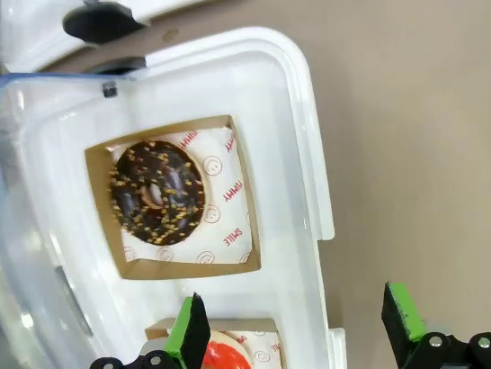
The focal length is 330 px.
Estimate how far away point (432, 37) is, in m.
0.234
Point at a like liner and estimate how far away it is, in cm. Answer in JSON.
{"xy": [263, 356], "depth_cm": 32.3}
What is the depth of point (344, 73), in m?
0.254
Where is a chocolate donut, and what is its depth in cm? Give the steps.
Pixel: (156, 193)
Edges: (156, 140), (156, 245)
Apparent span = 245 - 140 = 105 px
Actual span ≈ 9.1 cm
Depth = focal length · actual span / apparent span = 330 · 9.1 / 105 = 28.6 cm
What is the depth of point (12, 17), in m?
0.252
